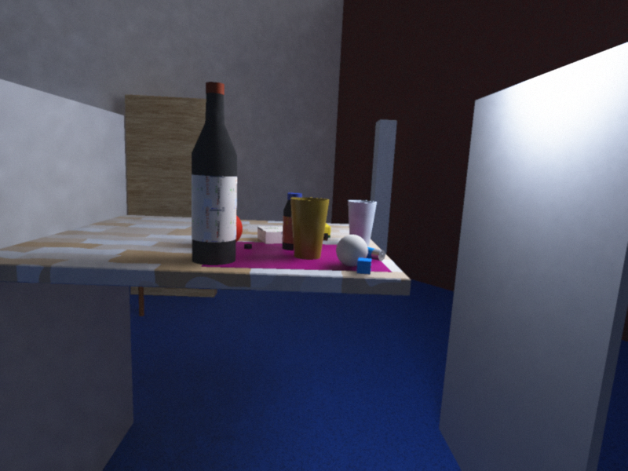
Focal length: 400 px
So how far away from us is the ball located at (351, 250) in this picture, in m? Leave out the unit. Answer: 0.683
Order the cube located at (363, 266) and the cup located at (361, 218) by distance to the camera: which is closest? Answer: cube
From where this photo was taken, how far away is the bottle located at (213, 186), in m? Leave out the unit. Answer: 0.651
